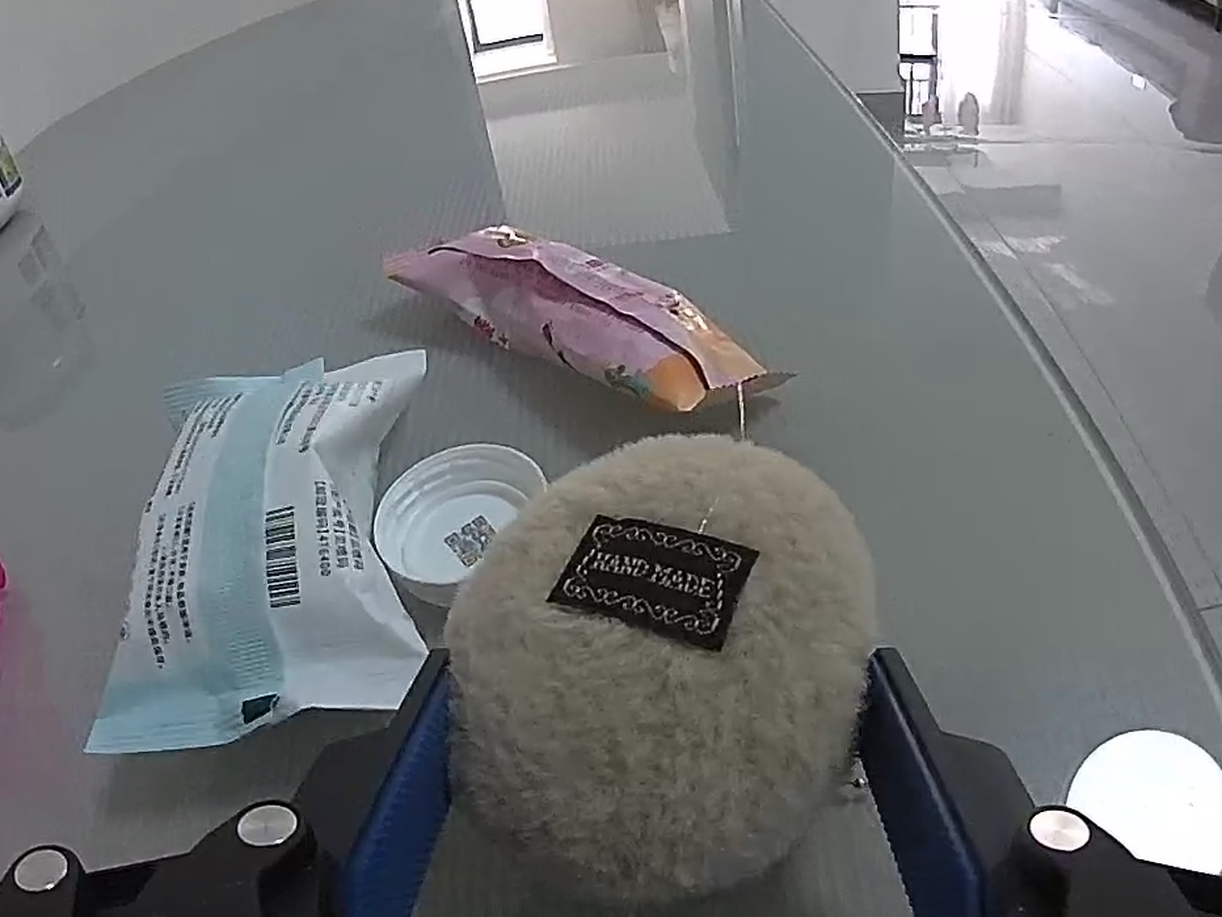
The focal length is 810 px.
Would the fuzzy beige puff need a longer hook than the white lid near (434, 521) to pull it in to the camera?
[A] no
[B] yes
A
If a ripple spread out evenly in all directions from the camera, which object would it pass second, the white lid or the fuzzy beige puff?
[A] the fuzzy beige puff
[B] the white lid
B
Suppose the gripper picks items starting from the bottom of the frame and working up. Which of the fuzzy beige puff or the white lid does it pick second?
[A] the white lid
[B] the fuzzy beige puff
A
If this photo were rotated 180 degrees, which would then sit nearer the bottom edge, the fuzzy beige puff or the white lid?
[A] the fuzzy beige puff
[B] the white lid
B
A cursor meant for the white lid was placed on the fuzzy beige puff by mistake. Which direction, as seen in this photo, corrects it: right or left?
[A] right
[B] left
B
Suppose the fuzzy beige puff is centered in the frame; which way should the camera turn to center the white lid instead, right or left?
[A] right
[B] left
B
